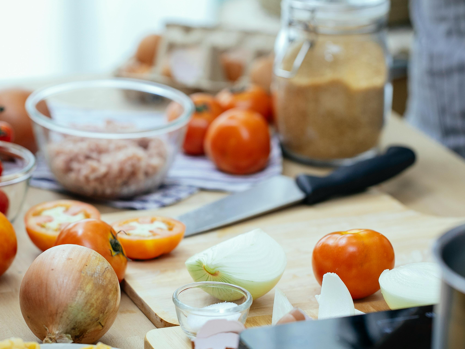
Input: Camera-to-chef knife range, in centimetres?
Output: Around 110.4 cm.
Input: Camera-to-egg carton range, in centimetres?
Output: Around 136.8 cm.
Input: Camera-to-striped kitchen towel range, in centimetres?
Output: Around 114.0 cm.
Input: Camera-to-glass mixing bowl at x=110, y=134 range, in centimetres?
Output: Around 108.5 cm.
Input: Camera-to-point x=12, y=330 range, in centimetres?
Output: Around 87.6 cm.
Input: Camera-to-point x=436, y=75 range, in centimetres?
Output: Around 144.7 cm.
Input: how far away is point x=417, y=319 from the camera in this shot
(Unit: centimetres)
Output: Around 78.9 cm.
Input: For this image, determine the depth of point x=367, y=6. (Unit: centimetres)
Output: Around 115.2 cm.
